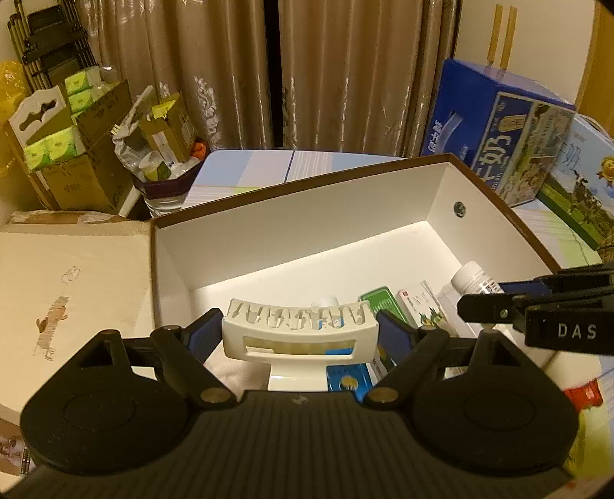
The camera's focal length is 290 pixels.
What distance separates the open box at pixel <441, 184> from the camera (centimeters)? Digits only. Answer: 33.5
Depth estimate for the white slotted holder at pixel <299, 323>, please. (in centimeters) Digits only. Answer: 13.9
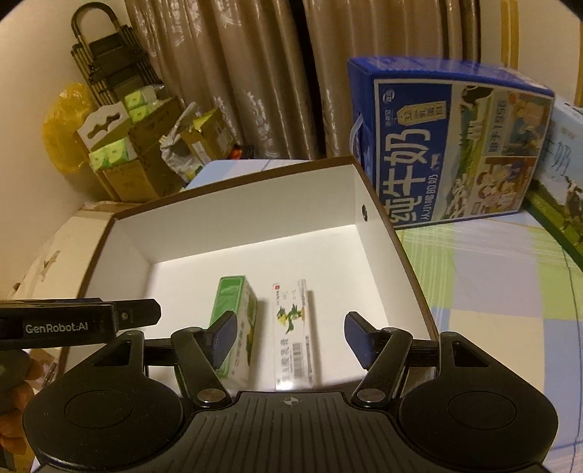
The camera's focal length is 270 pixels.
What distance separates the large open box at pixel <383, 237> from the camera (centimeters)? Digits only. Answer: 25.2
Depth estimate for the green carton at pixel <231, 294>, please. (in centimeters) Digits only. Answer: 28.0
